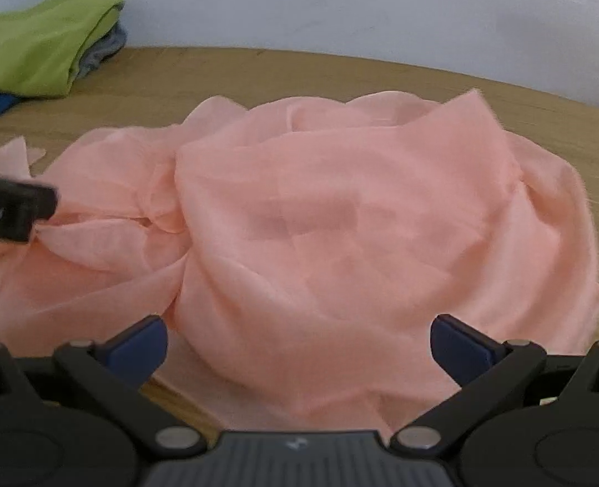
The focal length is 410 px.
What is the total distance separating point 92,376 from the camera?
77mm

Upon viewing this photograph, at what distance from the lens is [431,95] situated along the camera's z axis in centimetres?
42.1

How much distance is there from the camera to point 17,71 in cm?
44.3

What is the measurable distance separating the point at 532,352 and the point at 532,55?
478 mm

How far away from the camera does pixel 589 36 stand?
0.368m

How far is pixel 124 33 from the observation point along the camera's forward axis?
0.589 meters

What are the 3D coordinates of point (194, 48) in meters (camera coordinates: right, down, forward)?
(-0.163, -0.304, 0.578)

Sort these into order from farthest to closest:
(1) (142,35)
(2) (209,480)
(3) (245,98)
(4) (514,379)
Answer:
(1) (142,35), (3) (245,98), (4) (514,379), (2) (209,480)

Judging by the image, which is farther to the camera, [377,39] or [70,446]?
[377,39]

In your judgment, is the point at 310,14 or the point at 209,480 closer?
the point at 209,480

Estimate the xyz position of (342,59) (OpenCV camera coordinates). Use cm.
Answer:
(5.6, -24.3, 50.6)

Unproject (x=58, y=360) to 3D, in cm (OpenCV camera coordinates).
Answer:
(-5.6, 2.7, 8.1)

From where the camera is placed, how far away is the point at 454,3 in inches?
16.39

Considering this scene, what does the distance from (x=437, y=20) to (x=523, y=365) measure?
482 mm

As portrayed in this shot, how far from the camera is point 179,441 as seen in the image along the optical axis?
0.059m

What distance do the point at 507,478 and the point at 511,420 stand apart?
1.5cm

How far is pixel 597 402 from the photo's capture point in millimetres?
60

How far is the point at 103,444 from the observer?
0.055 metres

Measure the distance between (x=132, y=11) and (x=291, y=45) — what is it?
0.296 meters

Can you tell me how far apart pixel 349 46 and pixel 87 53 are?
384mm

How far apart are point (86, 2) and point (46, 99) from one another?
18.9 cm

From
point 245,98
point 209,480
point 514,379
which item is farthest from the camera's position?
point 245,98

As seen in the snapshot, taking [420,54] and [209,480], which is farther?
[420,54]
